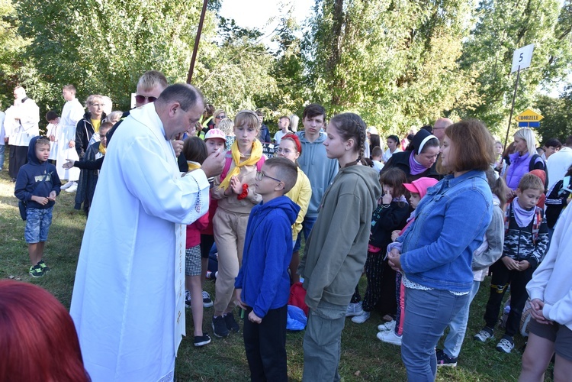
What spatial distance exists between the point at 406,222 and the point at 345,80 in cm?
1136

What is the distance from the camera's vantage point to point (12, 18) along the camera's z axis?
60.6 feet

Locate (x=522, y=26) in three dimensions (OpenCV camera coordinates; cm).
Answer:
(1292, -900, 2177)

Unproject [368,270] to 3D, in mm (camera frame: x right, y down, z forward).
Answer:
(984, 939, 4730)

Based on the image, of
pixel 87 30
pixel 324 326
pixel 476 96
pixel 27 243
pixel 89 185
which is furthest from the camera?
pixel 476 96

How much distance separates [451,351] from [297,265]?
1.97 metres

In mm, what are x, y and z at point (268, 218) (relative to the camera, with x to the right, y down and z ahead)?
(-122, 185, 2713)

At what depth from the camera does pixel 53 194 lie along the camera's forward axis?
500cm

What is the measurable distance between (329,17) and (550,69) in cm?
1504

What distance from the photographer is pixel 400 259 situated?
8.52 ft

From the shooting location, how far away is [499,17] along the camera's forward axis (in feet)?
71.7

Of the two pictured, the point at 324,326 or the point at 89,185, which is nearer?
the point at 324,326

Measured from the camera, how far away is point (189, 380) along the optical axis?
10.6 ft

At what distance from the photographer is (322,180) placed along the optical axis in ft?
16.3

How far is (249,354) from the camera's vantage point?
2.93 m

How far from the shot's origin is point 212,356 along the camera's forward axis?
3.58 metres

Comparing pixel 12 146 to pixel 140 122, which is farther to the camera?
pixel 12 146

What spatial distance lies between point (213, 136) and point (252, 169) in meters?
0.51

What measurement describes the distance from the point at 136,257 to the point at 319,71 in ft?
46.4

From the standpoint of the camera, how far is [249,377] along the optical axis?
3.33 m

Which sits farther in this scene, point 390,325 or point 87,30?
point 87,30

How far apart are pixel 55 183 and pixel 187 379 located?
330 cm

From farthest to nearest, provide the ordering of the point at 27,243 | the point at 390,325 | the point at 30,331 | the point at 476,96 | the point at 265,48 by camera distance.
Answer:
the point at 476,96, the point at 265,48, the point at 27,243, the point at 390,325, the point at 30,331
